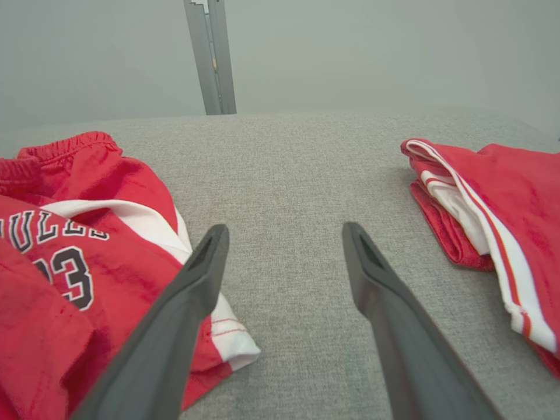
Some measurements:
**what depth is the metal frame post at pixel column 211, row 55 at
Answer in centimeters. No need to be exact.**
60 centimeters.

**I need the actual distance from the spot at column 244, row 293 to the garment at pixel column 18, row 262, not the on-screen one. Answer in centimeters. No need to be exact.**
11 centimeters.

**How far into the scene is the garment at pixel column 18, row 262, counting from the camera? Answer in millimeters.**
119 millimeters.

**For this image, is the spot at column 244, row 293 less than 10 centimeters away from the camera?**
No.

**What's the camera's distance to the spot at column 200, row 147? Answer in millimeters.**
296 millimeters.

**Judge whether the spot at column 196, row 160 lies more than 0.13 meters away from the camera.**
Yes.

